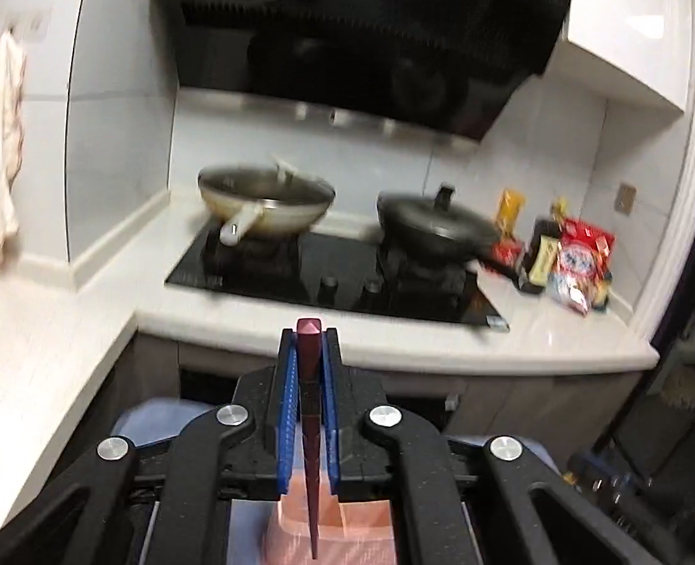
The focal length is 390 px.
Which object lies further away from the lens, pixel (508, 308) or the pink utensil basket at pixel (353, 550)? pixel (508, 308)
How far back from the lens is pixel (104, 110)? Report lengths in m. Just the number. 0.586
Which of pixel (330, 534) or pixel (37, 325) is the shorter distance from the camera? pixel (330, 534)
how far away is pixel (610, 21) from the camera in this shot
Report lengths in m. Just the number. 0.614
distance pixel (350, 347) and the pink utensil basket at pixel (353, 550)
Report lengths in m. Just the number. 0.406
How far is pixel (169, 386) from me, looking through this camera? Report lengths in m. Just the number. 0.724
Straight-line distance, pixel (330, 534) to pixel (610, 21)? Report lengths in m. Just the number. 1.092
